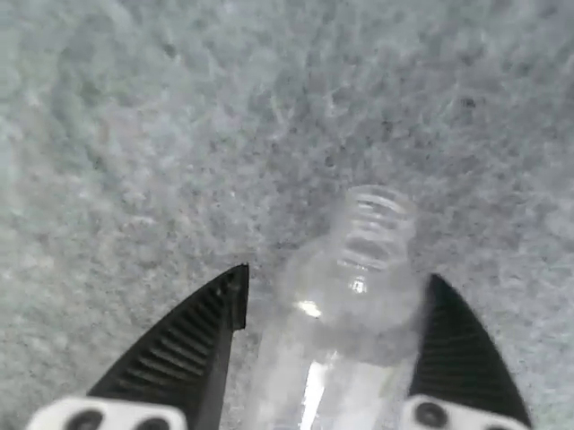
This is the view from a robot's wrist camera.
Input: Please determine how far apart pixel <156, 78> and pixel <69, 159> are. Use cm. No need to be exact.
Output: 4
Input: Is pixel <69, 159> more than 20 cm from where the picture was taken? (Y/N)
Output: N.
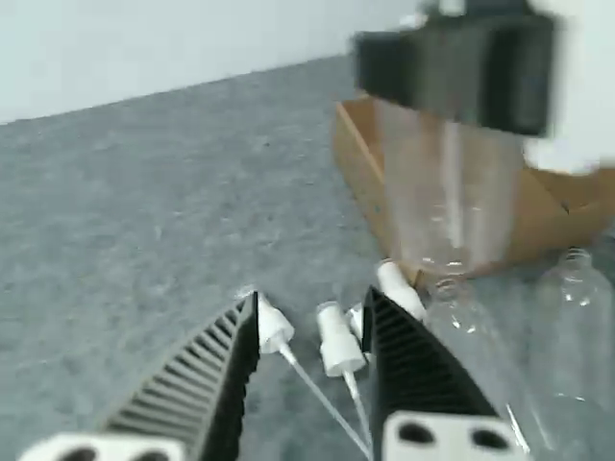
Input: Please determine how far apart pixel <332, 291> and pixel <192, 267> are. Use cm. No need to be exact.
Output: 10
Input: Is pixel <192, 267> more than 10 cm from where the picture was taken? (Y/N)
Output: Y.
